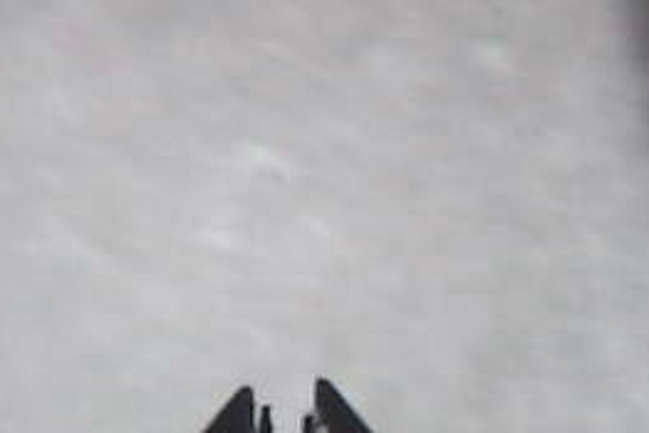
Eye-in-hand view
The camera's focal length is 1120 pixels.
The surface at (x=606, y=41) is 0.000 m above the floor.
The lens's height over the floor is 0.272 m.
